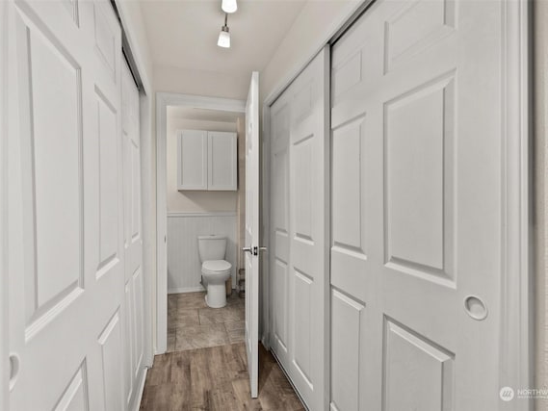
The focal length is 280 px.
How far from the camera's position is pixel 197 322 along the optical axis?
2.83m

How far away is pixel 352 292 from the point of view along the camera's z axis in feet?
4.26

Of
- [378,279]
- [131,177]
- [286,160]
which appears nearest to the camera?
[378,279]

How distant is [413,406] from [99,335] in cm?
109

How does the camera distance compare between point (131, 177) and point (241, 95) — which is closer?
point (131, 177)

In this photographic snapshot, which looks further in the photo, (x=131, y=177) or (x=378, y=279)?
(x=131, y=177)

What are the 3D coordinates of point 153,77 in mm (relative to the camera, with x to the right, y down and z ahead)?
(-985, -1044, 2281)

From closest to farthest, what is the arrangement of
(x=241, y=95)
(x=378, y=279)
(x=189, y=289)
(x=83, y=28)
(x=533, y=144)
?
(x=533, y=144) → (x=83, y=28) → (x=378, y=279) → (x=241, y=95) → (x=189, y=289)

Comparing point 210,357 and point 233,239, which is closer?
point 210,357

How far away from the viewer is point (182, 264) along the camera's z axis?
3.71 metres

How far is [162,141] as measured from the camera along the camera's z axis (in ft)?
7.41

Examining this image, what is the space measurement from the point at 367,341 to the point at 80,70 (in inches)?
54.8

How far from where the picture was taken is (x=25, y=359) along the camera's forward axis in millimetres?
501

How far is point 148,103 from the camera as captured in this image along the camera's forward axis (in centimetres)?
198

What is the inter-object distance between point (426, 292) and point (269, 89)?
1956 millimetres

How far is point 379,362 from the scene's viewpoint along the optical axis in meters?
1.13

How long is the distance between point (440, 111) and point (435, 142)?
0.09 meters

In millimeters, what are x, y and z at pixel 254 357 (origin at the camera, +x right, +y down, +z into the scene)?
(-121, 930, 1734)

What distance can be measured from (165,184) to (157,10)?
1187 millimetres

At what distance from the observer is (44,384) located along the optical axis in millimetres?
574

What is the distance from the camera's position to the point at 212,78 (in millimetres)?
2445

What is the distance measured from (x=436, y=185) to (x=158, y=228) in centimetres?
198

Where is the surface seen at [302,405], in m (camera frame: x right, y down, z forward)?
(0.17, 1.19, 1.70)
